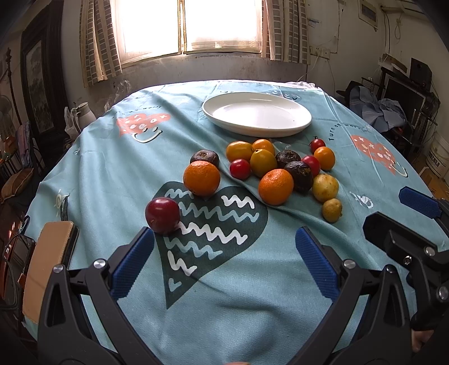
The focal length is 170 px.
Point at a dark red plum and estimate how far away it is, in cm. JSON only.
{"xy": [162, 215], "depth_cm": 16.7}
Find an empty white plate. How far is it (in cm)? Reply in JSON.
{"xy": [257, 114], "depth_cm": 40.3}
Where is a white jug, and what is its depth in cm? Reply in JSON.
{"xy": [83, 116], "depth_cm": 72.0}
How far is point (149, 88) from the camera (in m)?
0.678
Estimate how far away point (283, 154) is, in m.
0.257
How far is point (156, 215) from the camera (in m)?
0.165
